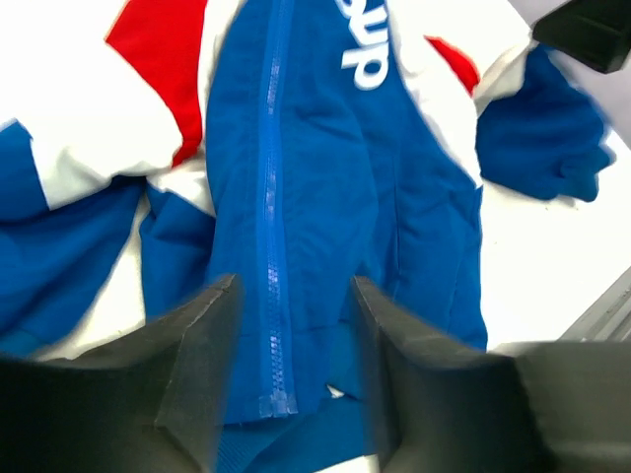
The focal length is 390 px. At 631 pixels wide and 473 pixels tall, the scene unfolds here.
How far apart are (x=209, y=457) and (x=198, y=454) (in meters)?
0.012

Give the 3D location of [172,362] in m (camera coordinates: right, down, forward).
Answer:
(-0.027, 0.025, 0.078)

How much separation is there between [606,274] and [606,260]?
20 mm

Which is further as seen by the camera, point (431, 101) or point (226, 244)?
point (431, 101)

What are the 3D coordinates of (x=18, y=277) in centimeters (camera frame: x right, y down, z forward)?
(-16.2, 2.1, 21.4)

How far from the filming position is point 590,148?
389 mm

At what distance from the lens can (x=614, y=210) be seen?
490 mm

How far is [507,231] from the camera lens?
408 millimetres

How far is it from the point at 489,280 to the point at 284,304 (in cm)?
23.8

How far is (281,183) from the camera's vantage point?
0.259 m

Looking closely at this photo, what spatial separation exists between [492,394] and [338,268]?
0.204 meters

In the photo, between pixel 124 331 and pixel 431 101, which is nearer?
pixel 124 331

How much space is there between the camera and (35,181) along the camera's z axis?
0.730 ft

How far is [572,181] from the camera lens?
0.424 meters

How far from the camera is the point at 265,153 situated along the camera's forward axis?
264 mm

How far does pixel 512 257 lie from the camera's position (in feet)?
1.296

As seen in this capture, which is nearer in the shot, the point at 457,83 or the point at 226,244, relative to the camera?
the point at 226,244

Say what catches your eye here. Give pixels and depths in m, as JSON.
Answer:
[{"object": "blue zipper", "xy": [271, 227], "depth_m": 0.244}]
